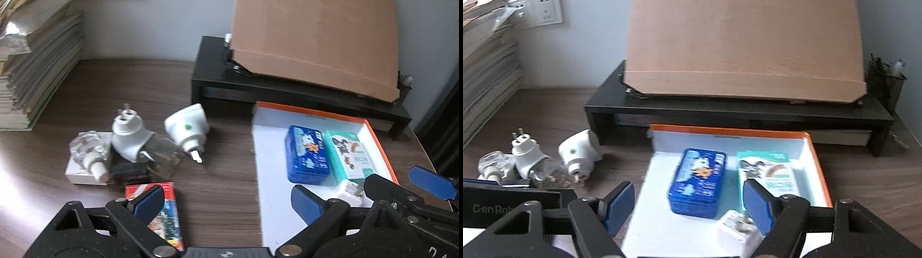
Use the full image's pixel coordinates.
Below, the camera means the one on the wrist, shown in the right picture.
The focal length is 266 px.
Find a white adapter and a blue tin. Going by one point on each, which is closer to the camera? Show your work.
White adapter: at (737, 235), depth ≈ 23.5 cm
Blue tin: at (696, 187), depth ≈ 29.9 cm
Comparison: 23.5 < 29.9
Answer: white adapter
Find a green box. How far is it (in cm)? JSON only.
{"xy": [768, 175], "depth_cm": 31.1}
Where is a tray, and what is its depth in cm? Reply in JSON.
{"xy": [816, 167], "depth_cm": 29.7}
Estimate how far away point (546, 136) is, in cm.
44.8
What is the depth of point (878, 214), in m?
0.28
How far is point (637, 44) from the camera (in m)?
0.40
